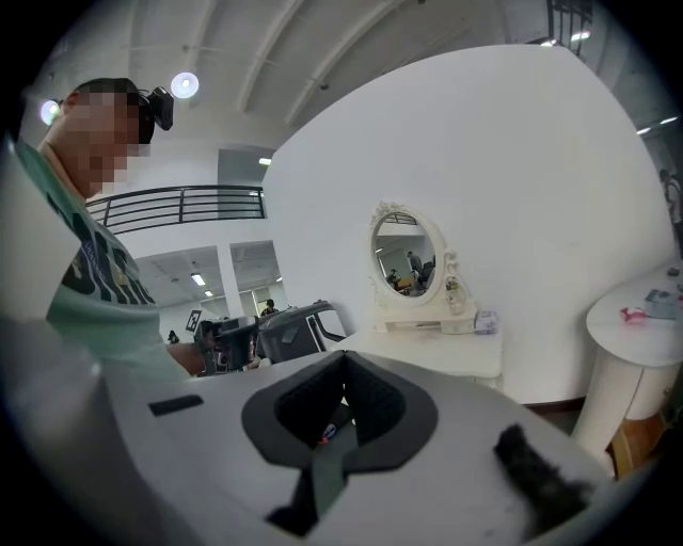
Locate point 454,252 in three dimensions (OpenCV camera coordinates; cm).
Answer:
(57.6, -10.4, 74.6)

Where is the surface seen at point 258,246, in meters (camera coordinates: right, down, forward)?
(-1.740, -0.514, 3.045)

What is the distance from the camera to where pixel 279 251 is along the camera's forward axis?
8.939ft

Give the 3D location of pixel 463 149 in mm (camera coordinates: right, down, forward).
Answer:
(615, -629, 593)

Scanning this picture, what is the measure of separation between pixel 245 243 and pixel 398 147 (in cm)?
281.9

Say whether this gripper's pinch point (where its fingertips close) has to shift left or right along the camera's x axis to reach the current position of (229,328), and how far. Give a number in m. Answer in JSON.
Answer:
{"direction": "left", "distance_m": 0.235}

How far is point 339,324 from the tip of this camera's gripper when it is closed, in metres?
1.39

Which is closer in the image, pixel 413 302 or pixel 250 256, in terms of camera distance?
pixel 413 302

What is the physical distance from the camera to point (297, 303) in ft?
8.15

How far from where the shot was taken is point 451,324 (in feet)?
2.31

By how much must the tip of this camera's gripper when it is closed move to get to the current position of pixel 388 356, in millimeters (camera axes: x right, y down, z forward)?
(235, 377, 640)

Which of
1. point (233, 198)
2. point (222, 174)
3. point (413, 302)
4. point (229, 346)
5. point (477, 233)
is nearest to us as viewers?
point (229, 346)

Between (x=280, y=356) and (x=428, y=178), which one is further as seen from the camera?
(x=280, y=356)

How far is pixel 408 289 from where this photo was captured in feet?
3.38

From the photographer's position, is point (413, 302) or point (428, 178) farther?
point (413, 302)

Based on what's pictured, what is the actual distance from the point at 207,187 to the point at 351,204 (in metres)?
3.29

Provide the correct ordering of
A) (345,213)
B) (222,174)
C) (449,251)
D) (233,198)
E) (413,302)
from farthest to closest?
1. (222,174)
2. (233,198)
3. (345,213)
4. (413,302)
5. (449,251)

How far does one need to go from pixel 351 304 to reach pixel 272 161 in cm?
292.9

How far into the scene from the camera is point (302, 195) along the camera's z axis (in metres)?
1.82

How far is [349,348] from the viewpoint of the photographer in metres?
1.01

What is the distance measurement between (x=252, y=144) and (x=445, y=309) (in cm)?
504.0

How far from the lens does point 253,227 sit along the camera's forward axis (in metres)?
2.73

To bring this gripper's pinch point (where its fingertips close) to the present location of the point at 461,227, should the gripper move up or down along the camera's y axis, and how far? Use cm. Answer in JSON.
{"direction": "up", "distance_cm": 27.8}

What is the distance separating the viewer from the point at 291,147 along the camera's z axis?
1.88m

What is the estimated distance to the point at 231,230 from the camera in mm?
2470

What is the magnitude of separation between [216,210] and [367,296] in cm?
316.7

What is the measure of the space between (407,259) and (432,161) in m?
0.61
